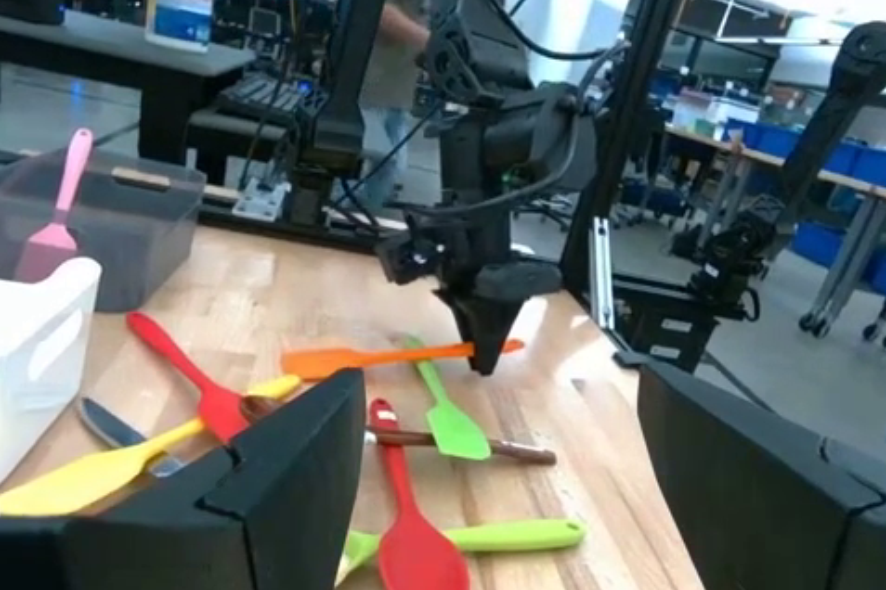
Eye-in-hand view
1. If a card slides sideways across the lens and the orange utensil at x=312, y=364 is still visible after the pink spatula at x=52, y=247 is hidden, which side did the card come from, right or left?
left
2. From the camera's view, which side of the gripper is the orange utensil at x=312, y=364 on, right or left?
left
